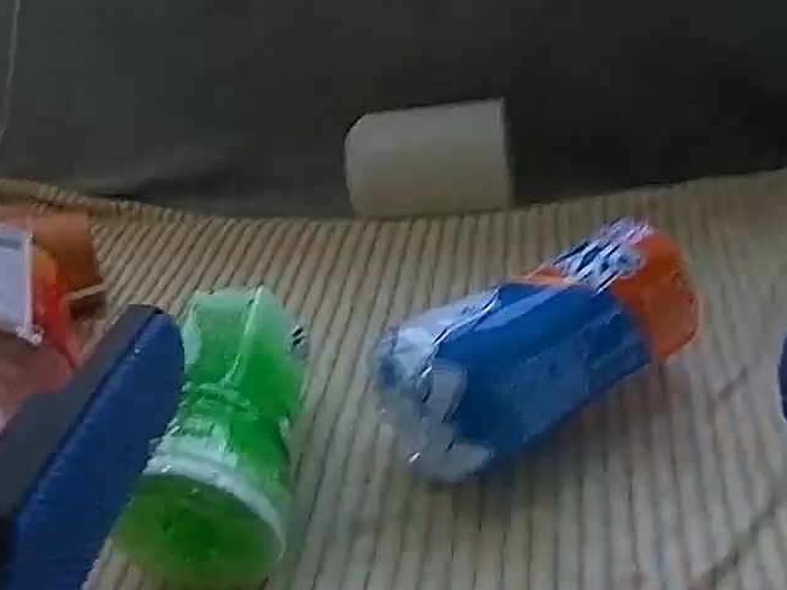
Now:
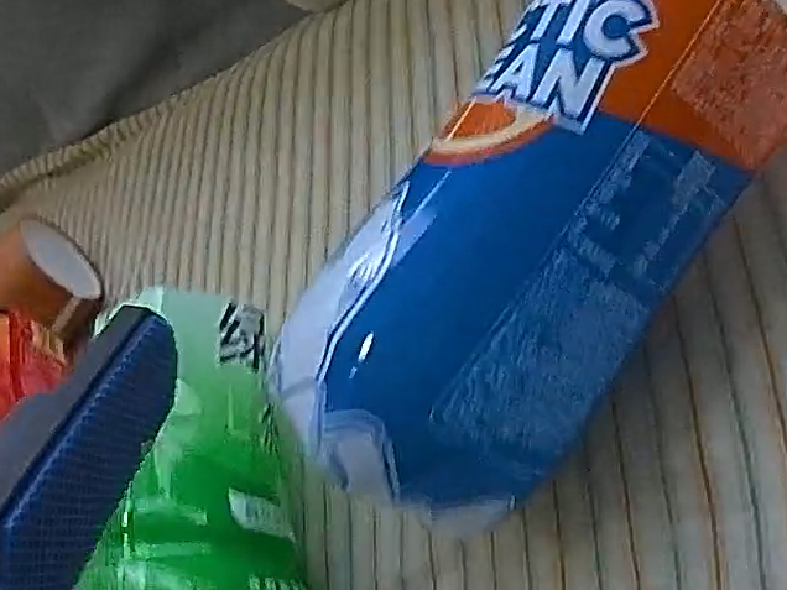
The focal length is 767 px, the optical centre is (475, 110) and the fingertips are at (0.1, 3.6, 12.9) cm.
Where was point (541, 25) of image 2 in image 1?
[586, 249]
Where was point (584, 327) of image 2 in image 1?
[565, 379]
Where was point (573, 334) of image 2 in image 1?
[560, 380]
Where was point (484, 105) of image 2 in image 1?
[550, 269]
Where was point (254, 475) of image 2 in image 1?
[291, 418]
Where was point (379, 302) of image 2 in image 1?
[484, 320]
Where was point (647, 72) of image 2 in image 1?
[632, 284]
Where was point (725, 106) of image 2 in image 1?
[657, 316]
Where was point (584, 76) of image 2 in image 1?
[603, 274]
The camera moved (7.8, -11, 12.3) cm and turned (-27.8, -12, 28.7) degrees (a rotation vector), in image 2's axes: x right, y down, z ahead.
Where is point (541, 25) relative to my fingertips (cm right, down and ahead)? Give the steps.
Match in image 1: (586, 249)
Lens distortion: small
With the camera's turn undone = (586, 249) rotated by (27.8, 12, -28.7) degrees = (725, -245)
Parallax in y = -245 − 25 = -270 px
Pixels from centre = -245 − 110 = -355 px
Depth = (focal length × move down − pixels from centre × move ahead) / parallax = (767 × (-11) − (-355) × 12.3) / (-270) = (-8437 − (-4366.5)) / (-270) = -4070.5 / (-270) = 15.1 cm
Right of the camera = (x − centre x) × depth / focal length = (541 − 475) × 15.1 / 767 = 1.3 cm
Down from the camera = (y − centre y) × depth / focal length = (25 − 110) × 15.1 / 767 = -1.7 cm
From the fingertips = (right, down, depth) − fingertips = (1.3, -1.7, 15.1) − (0.1, 3.6, 12.9) = (1.2, -5.3, 2.2) cm
Between the fingers? no
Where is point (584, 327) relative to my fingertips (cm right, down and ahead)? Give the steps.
Match in image 1: (565, 379)
Lens distortion: small
With the camera's turn undone = (565, 379) rotated by (27.8, 12, -28.7) degrees = (755, -106)
Parallax in y = -106 − 327 = -433 px
Pixels from centre = -106 − 110 = -216 px
Depth = (focal length × move down − pixels from centre × move ahead) / parallax = (767 × (-11) − (-216) × 12.3) / (-433) = (-8437 − (-2656.8)) / (-433) = -5780.2 / (-433) = 13.3 cm
Right of the camera ≈ 2.0 cm
Down from the camera ≈ 3.9 cm
From the fingertips = (right, down, depth) − fingertips = (2.0, 3.9, 13.3) − (0.1, 3.6, 12.9) = (1.9, 0.3, 0.4) cm
Between the fingers? yes
